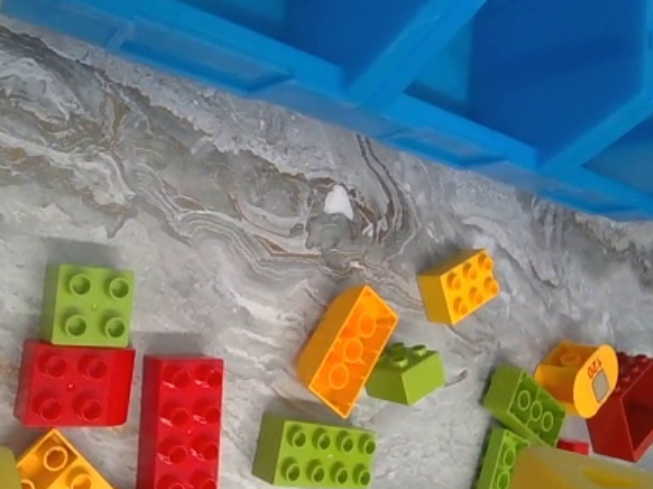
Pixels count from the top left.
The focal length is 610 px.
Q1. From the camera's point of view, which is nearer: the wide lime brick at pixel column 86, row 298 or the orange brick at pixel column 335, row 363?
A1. The wide lime brick.

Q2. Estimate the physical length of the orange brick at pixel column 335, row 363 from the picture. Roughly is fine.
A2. ~6 centimetres.

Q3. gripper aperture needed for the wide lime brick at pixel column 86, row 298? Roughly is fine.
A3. ~3 centimetres.

